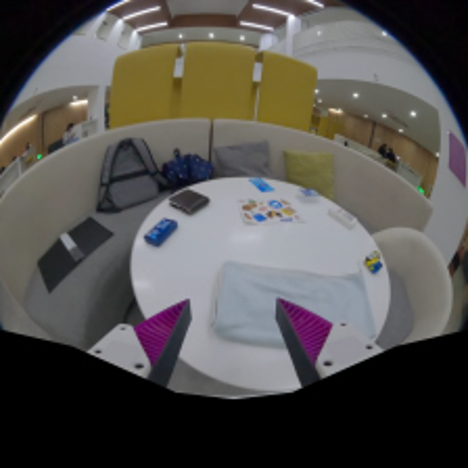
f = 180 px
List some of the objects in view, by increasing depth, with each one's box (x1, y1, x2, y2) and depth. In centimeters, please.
- light blue towel: [213, 261, 376, 347]; 33.2 cm
- yellow and blue packet: [364, 251, 382, 274]; 43.7 cm
- blue packet: [144, 217, 178, 247]; 47.9 cm
- black wallet: [169, 190, 209, 215]; 59.0 cm
- sticker sheet: [238, 198, 303, 226]; 61.4 cm
- white box: [328, 209, 357, 228]; 62.5 cm
- blue packet: [249, 178, 274, 192]; 79.8 cm
- gray backpack: [98, 138, 167, 213]; 96.2 cm
- gray pillow: [213, 140, 272, 178]; 124.1 cm
- yellow green pillow: [284, 150, 334, 201]; 125.1 cm

